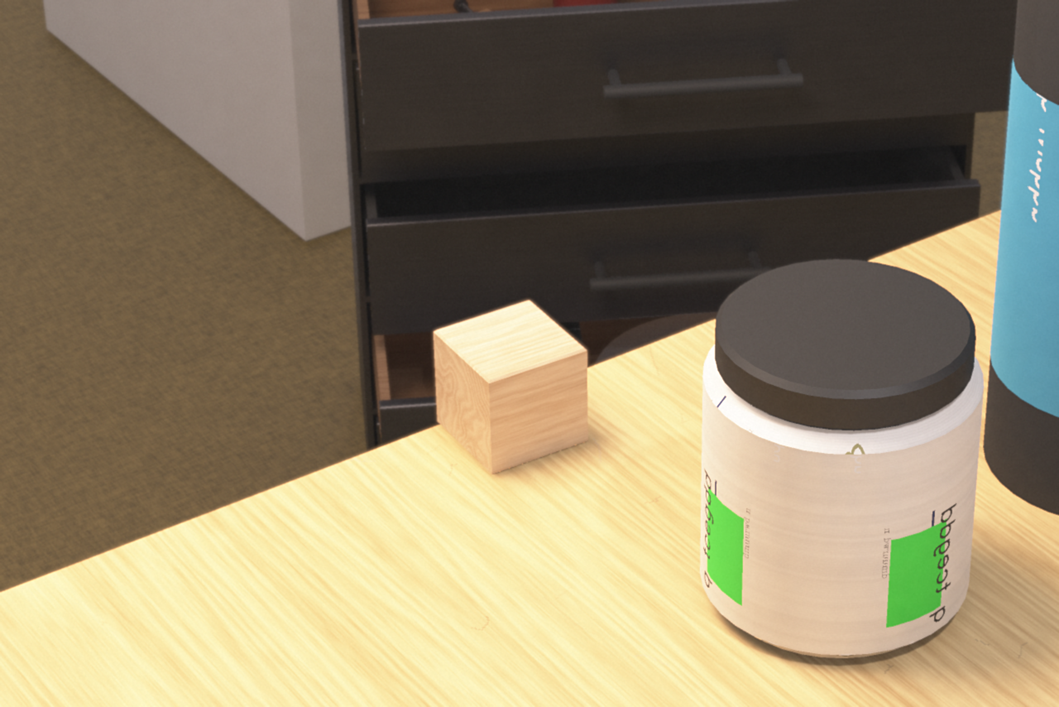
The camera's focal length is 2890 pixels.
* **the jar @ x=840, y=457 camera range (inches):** 35.0
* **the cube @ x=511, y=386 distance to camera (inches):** 39.9
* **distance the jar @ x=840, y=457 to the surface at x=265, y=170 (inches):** 85.6
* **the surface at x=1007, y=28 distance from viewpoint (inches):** 85.9
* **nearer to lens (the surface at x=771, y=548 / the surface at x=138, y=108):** surface at x=771, y=548
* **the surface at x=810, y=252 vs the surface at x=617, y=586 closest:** surface at x=617, y=586
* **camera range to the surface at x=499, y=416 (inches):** 40.1
